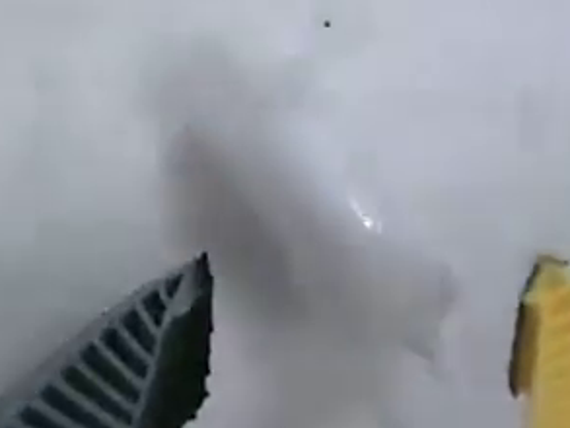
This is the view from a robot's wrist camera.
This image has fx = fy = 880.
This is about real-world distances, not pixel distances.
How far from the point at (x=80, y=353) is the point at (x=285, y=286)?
about 5 cm
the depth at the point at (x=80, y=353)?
about 11 cm
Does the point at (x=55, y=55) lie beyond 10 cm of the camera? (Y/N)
Y
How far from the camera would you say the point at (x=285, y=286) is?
about 15 cm
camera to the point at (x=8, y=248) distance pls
about 13 cm
